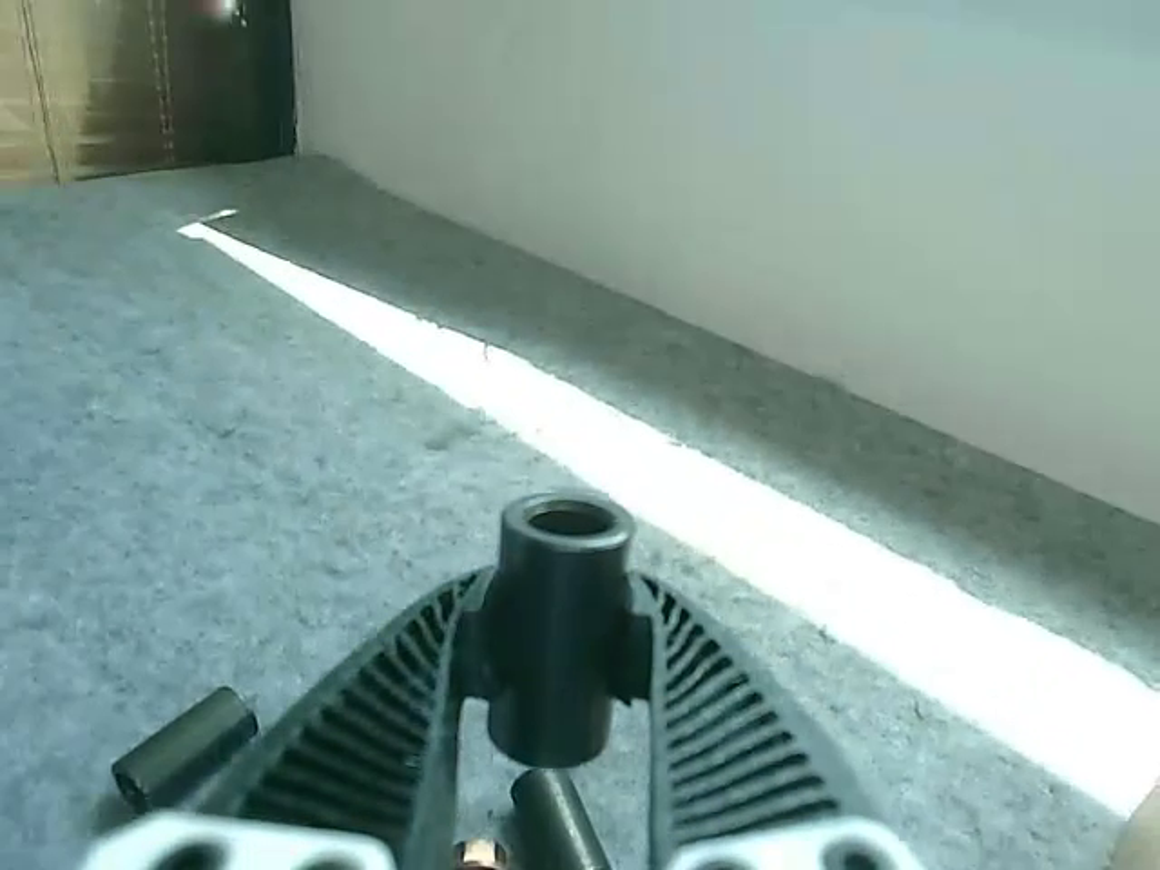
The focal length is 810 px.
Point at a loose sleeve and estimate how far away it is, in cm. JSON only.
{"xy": [183, 747], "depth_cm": 22.4}
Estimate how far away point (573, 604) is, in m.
0.110
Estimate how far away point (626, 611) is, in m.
0.115
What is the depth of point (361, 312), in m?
0.488
